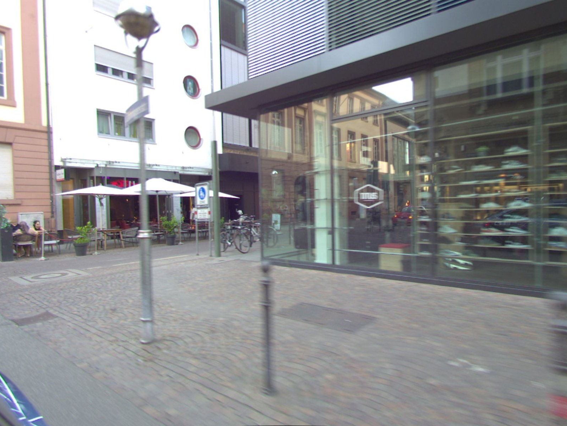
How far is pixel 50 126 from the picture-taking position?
1505cm

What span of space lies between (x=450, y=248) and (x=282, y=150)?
69.0 ft

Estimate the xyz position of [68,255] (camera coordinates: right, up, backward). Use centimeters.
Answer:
(-760, -145, -1264)

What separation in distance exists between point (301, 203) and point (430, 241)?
2.93 m

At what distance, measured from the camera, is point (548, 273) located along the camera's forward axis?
5016 mm

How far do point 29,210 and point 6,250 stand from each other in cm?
408

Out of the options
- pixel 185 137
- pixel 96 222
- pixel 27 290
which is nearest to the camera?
pixel 27 290

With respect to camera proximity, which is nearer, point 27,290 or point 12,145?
point 27,290

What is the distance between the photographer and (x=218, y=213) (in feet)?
33.4

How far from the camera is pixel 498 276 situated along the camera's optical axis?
5.47m

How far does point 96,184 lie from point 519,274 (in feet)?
55.6

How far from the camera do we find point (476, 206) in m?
5.63

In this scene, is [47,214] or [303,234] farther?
[47,214]

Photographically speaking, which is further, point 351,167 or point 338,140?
point 338,140

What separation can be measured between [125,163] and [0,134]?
4.90 meters

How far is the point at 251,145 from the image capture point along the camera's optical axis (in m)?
23.9

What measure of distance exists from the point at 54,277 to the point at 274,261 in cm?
506

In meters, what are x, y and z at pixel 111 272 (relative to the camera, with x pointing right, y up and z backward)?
(-4.09, -1.38, -8.47)

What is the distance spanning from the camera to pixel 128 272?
8437mm

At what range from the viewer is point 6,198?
14097mm

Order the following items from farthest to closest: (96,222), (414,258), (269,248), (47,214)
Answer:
(96,222) → (47,214) → (269,248) → (414,258)

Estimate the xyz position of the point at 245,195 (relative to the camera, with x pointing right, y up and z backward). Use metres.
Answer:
(-2.53, 1.12, -23.52)

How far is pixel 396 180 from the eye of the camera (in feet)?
35.9
